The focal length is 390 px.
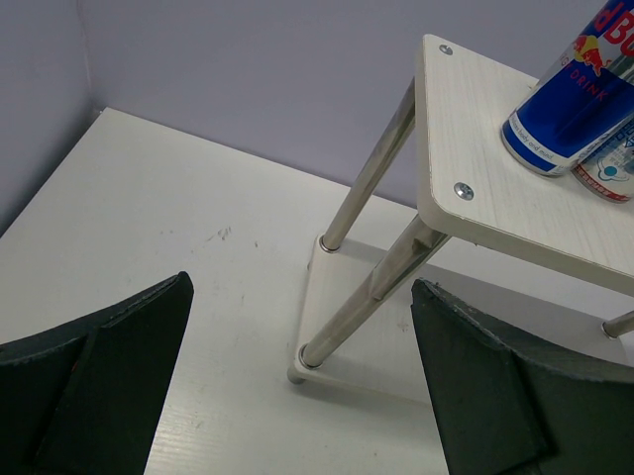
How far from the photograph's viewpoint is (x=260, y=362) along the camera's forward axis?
47.1 cm

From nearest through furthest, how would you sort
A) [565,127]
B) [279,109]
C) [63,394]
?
[63,394]
[565,127]
[279,109]

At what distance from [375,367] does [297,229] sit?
248 millimetres

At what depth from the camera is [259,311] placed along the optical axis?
1.667 ft

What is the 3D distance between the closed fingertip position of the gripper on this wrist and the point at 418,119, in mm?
165

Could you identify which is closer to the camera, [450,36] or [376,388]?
[376,388]

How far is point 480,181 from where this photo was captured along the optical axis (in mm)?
223

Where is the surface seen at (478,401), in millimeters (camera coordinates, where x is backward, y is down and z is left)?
(-87, 37, -37)

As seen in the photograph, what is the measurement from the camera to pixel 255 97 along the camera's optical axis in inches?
22.77

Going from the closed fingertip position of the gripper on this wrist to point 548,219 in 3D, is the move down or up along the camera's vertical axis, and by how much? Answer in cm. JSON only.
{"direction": "up", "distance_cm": 3.0}

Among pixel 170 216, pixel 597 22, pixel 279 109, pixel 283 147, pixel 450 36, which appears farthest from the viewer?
pixel 283 147

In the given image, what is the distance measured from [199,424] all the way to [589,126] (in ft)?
1.416

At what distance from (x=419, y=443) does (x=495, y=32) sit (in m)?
0.509

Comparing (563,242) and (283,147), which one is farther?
(283,147)

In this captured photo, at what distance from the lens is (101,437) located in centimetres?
9.0

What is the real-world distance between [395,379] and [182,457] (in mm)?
242

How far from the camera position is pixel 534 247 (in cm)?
21.0

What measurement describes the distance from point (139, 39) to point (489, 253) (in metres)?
0.635

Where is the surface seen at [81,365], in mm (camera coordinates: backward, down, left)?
(-83, 27, 50)

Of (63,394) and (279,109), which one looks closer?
(63,394)

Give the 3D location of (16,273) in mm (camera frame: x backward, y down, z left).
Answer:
(-442, 39, 345)

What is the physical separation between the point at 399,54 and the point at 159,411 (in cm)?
50.5

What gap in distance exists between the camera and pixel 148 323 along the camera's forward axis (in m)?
0.114

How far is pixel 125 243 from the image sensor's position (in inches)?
19.79

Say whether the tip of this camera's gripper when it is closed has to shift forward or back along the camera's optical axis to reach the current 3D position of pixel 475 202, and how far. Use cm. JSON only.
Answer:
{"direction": "forward", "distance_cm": 6.1}

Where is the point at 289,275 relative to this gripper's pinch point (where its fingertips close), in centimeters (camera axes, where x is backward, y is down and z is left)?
(-40.3, 3.3, 3.1)

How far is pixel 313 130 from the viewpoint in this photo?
0.613 metres
